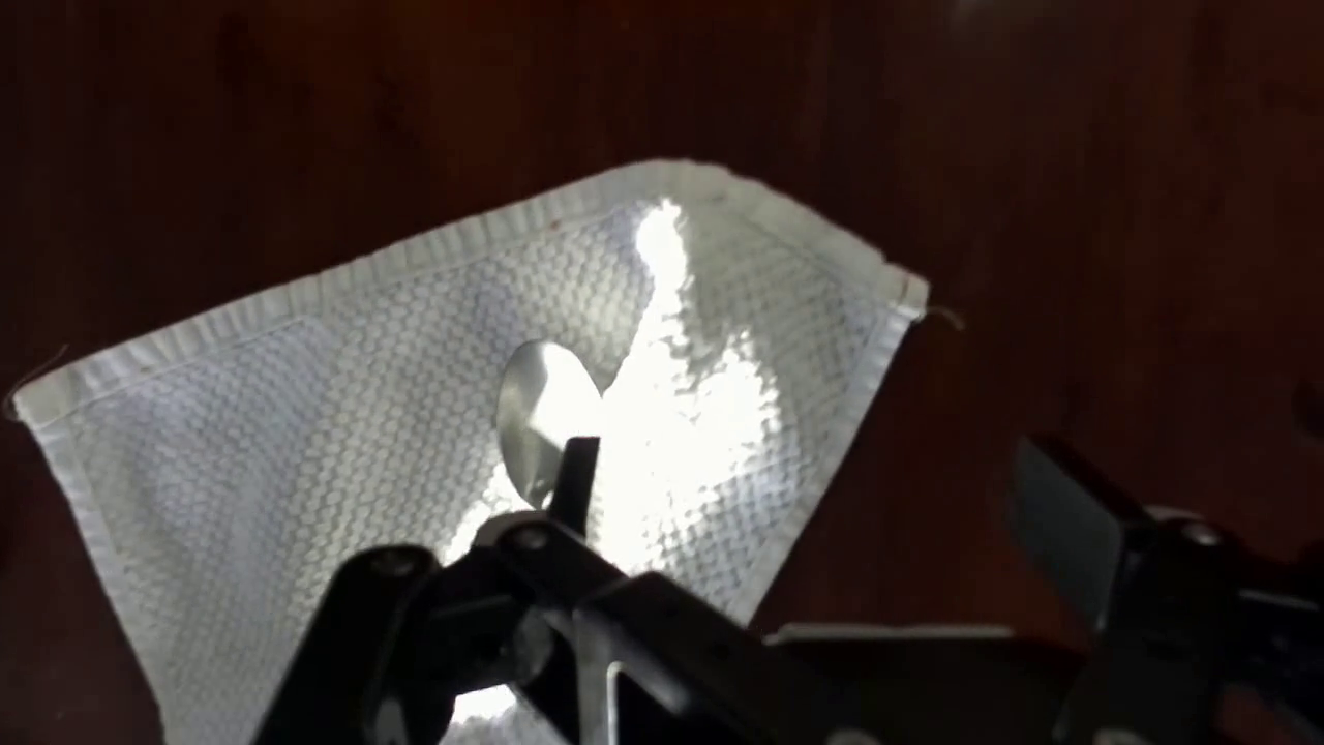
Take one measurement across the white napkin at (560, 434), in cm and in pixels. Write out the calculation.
Physical size ≈ 26.2 cm
Edge pixels: (104, 586), (915, 317)
Size in pixels = sqrt((915 - 104)^2 + (586 - 317)^2) = 854 px
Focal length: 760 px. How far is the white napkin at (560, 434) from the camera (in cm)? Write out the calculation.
Depth = focal length * physical size / size in pixels = 760 * 26.2 / 854 = 23.3 cm
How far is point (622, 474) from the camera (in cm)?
22.3
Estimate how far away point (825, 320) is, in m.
0.21
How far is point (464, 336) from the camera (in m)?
0.22
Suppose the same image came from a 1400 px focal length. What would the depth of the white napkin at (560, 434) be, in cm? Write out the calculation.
Depth = focal length * physical size / size in pixels = 1400 * 26.2 / 854 = 43.0 cm
